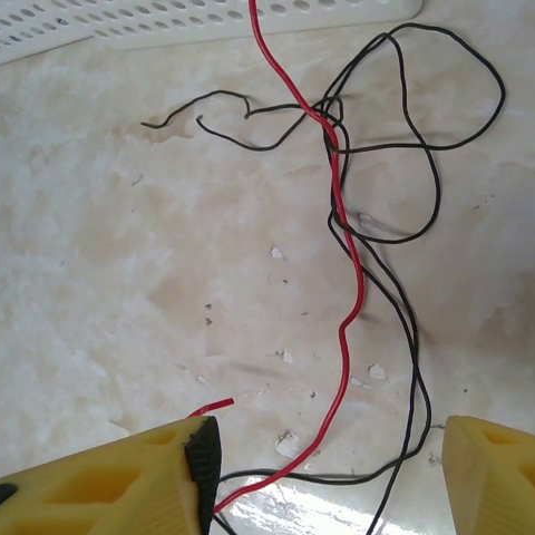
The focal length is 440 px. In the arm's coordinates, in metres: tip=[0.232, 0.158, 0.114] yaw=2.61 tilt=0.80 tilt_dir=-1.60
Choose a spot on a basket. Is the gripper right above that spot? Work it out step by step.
Basket: pixel (139, 22)
Where the gripper would land: (437, 406)
Gap right in the image ≈ -0.166 m
Gap up in the image ≈ 0.231 m
Image right, in the arm's axes = (cos(yaw), sin(yaw)) = (cos(2.61), sin(2.61)) = (-0.862, 0.507)
Image up, in the arm's axes = (-sin(yaw), cos(yaw)) = (-0.507, -0.862)
Move = gap right * image right + gap up * image up = -0.166 * (-0.862, 0.507) + 0.231 * (-0.507, -0.862) = (0.026, -0.283) m
New position = tip + move = (0.232, 0.158) + (0.026, -0.283) = (0.258, -0.125) m
Distance to move = sqrt(0.026^2 + (-0.283)^2) = 0.284 m
Lined up (within 0.02 m)? 0.284 >= 0.02, so no
